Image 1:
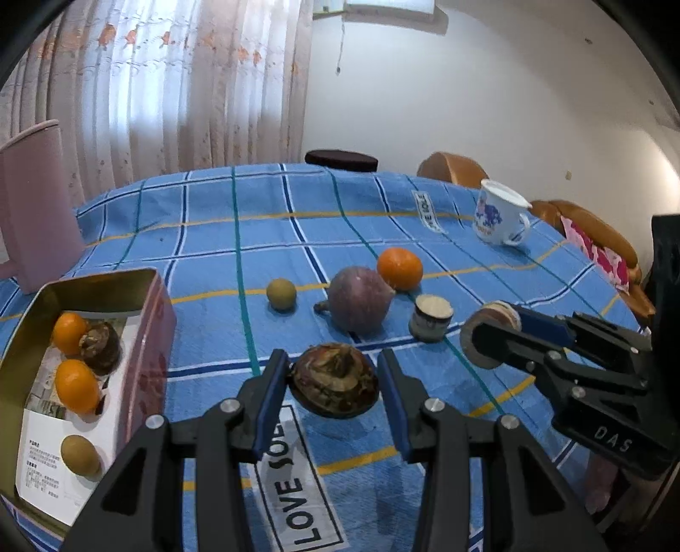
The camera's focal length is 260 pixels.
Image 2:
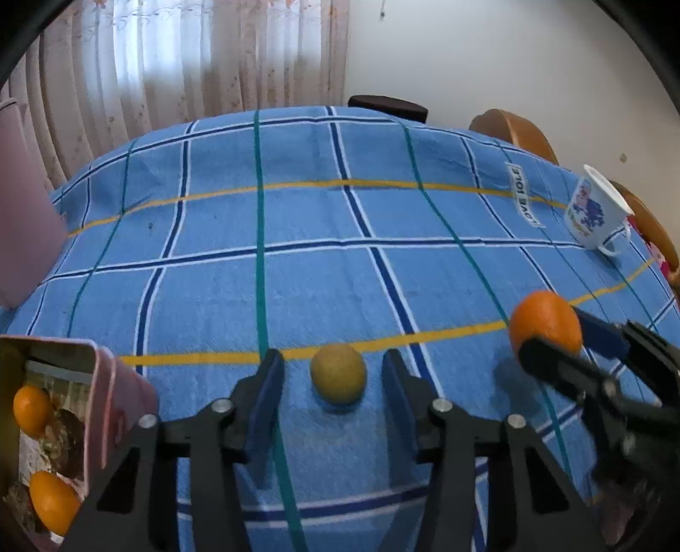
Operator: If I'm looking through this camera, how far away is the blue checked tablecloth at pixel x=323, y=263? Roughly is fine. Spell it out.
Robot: Seventeen centimetres
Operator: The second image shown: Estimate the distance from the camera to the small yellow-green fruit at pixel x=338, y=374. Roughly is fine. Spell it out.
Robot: Ten centimetres
